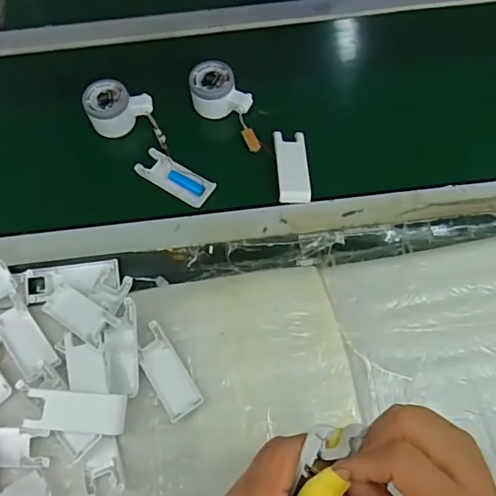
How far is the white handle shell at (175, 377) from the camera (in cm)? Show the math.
Edges: (148, 323), (195, 408)
Physical size ≈ 10.4 cm
Size in pixels = √((195 - 148)² + (408 - 323)²) = 97 px
Focal length ≈ 490 px
Distance from the camera = focal length × physical size / size in pixels = 490 × 10.4 / 97 = 52.5 cm
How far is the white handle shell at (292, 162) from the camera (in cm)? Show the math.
Edges: (280, 131), (287, 203)
Physical size ≈ 9.3 cm
Size in pixels = √((287 - 280)² + (203 - 131)²) = 72 px
Distance from the camera = focal length × physical size / size in pixels = 490 × 9.3 / 72 = 63.3 cm
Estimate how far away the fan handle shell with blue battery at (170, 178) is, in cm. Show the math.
Edges: (137, 163), (205, 202)
Physical size ≈ 10.0 cm
Size in pixels = √((205 - 137)² + (202 - 163)²) = 78 px
Distance from the camera = focal length × physical size / size in pixels = 490 × 10.0 / 78 = 62.8 cm
